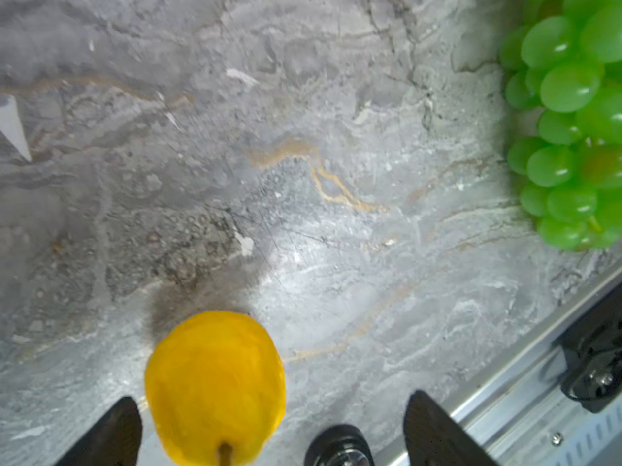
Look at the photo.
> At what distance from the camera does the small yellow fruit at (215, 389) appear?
The small yellow fruit at (215, 389) sits about 9.9 centimetres away.
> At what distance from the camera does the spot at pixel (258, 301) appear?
The spot at pixel (258, 301) sits about 15.2 centimetres away.
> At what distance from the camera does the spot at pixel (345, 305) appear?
The spot at pixel (345, 305) sits about 17.2 centimetres away.
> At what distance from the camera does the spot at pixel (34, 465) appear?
The spot at pixel (34, 465) sits about 12.5 centimetres away.
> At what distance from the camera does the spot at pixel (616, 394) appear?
The spot at pixel (616, 394) sits about 26.8 centimetres away.
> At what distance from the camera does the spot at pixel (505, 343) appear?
The spot at pixel (505, 343) sits about 22.7 centimetres away.
